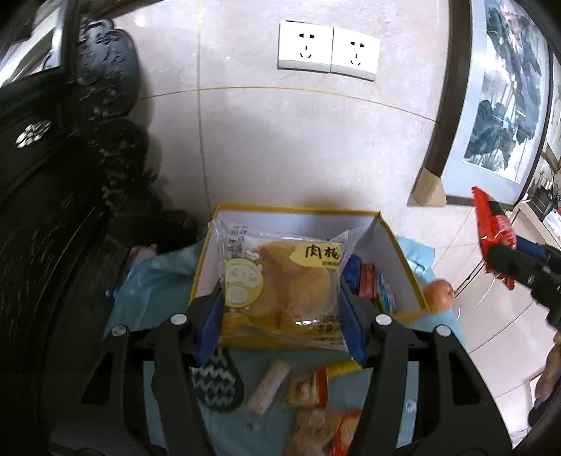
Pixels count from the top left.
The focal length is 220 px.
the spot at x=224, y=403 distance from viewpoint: 224 millimeters.
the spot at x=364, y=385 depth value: 252 millimeters.
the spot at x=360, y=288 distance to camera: 356 millimeters.
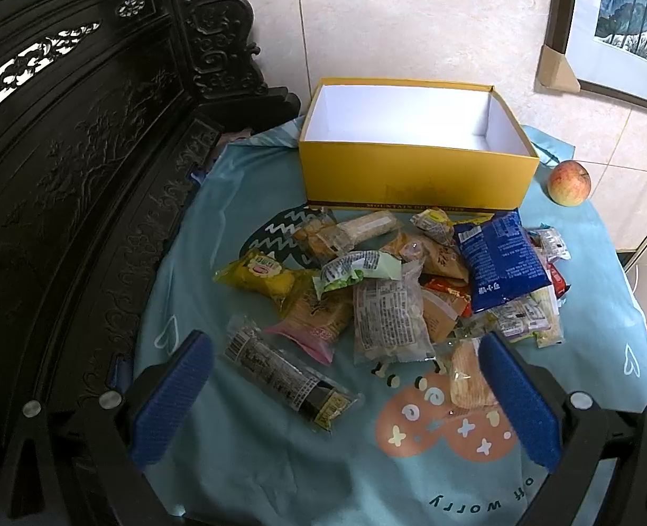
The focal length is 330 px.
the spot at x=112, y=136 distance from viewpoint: 333 millimeters.
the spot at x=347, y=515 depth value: 243 millimeters.
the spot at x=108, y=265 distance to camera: 330 millimeters.
